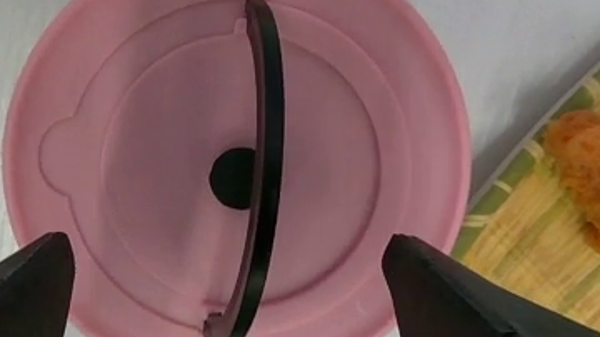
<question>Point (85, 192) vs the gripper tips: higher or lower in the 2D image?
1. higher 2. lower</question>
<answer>1</answer>
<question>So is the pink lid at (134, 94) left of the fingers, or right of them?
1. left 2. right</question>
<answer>1</answer>
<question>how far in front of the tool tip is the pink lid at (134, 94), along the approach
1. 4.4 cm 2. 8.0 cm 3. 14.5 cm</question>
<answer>1</answer>
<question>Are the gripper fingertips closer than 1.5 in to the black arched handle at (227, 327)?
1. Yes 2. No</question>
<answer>1</answer>
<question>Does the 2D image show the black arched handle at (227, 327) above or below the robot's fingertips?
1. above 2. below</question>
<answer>2</answer>
